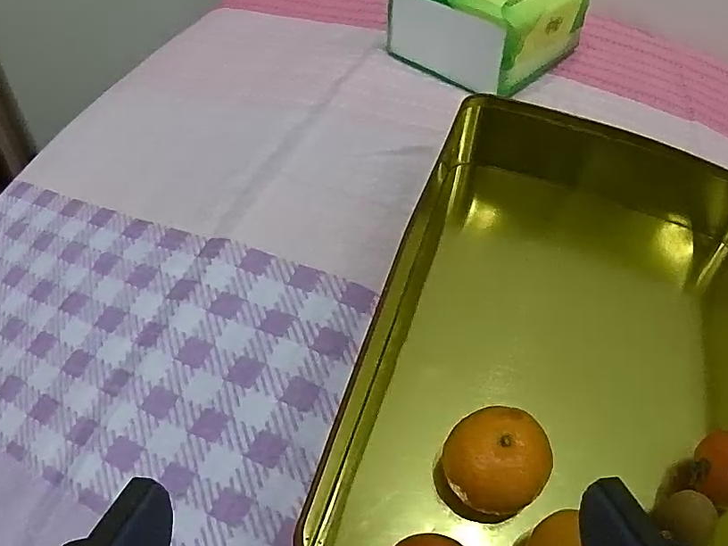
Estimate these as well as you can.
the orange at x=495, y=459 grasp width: 3.7 centimetres
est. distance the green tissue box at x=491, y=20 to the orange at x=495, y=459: 26.3 centimetres
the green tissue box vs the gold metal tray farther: the green tissue box
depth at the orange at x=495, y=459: 17.5 centimetres
